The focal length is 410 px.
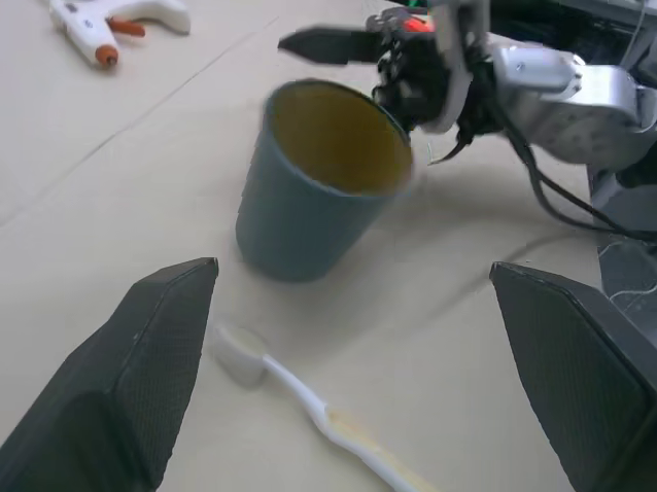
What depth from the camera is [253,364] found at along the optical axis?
214 millimetres

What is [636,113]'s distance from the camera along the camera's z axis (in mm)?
276

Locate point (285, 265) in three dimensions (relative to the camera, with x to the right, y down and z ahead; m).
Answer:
(-0.025, 0.011, 0.238)

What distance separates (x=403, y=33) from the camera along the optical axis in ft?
0.84

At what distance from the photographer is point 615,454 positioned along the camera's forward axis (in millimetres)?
62

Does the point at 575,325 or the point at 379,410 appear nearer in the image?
the point at 575,325

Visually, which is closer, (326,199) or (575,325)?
(575,325)

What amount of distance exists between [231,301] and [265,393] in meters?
0.06

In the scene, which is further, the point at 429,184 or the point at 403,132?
the point at 429,184

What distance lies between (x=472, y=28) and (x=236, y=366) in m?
0.23

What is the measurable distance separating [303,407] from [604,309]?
0.16 m

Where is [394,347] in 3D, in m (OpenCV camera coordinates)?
(0.038, 0.059, 0.235)

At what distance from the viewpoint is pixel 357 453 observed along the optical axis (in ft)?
0.62

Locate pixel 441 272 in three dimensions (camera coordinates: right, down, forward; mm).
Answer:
(77, 18, 278)

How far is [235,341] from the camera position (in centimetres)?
22.2

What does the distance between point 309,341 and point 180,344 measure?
6.17 inches

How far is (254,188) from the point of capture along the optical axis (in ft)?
0.71

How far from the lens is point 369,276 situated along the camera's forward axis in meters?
0.27

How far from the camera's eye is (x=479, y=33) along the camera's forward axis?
0.23 meters

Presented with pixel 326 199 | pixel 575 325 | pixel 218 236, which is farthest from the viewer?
pixel 218 236

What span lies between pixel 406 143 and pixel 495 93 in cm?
8.9

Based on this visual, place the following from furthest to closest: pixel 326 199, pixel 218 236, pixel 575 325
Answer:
pixel 218 236 → pixel 326 199 → pixel 575 325
